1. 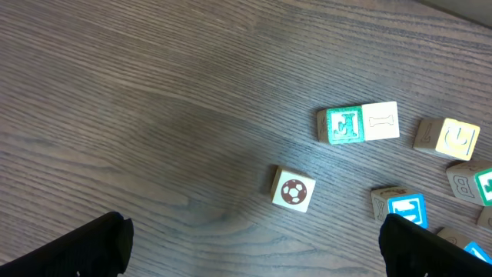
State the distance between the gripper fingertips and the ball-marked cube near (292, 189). Around 12.2 centimeters, I'd say.
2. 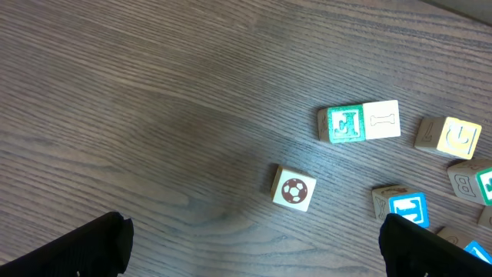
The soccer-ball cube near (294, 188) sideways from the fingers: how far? Looks like 4.1 centimeters to the right.
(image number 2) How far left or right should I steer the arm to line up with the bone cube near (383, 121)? It comes to 11.4 centimeters to the right.
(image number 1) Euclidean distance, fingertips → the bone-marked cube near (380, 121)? Estimated at 16.7 centimeters.
